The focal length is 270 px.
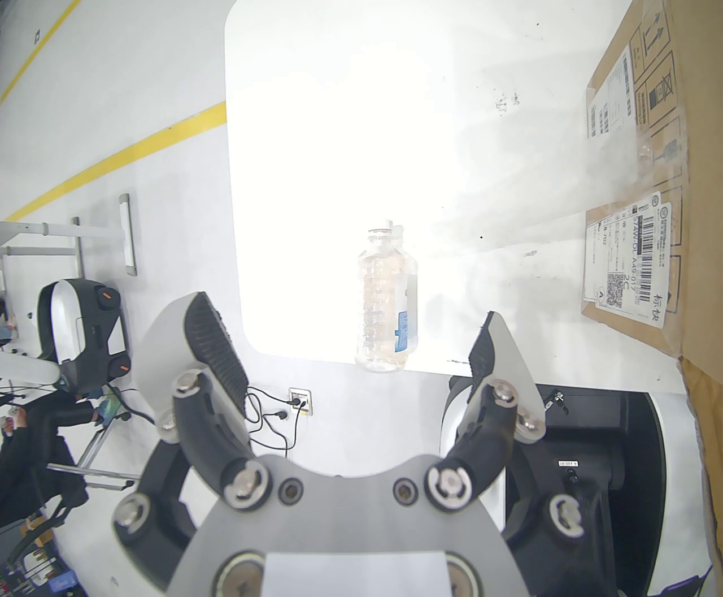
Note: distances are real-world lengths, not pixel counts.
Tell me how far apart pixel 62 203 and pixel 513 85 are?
263.5 centimetres

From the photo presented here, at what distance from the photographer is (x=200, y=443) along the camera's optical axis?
0.07 metres

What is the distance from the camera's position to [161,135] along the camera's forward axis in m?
1.30

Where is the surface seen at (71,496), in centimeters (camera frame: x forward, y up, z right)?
(122.8, -100.1, -143.9)

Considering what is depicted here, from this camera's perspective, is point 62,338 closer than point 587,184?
No

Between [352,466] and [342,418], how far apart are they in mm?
208

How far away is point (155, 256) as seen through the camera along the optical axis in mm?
1388

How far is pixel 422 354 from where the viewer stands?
35.4cm

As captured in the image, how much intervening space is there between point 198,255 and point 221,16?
1092 millimetres

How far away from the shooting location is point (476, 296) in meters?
0.32

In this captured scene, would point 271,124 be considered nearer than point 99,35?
Yes

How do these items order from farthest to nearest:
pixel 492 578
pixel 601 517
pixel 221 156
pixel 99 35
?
pixel 99 35
pixel 221 156
pixel 601 517
pixel 492 578

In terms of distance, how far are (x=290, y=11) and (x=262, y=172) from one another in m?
0.24

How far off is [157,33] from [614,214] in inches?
82.87

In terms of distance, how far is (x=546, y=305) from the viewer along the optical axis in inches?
11.52

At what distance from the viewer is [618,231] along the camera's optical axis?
7.89 inches

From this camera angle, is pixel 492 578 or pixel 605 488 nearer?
pixel 492 578

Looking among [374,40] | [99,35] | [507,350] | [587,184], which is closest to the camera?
[507,350]

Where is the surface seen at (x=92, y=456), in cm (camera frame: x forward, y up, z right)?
(188.2, -117.4, -195.6)

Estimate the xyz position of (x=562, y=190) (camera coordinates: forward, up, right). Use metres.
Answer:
(0.275, 0.117, 0.224)

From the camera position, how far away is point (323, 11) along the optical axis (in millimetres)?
361

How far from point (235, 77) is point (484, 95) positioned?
1.279ft

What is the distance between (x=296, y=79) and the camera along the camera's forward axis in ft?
1.26
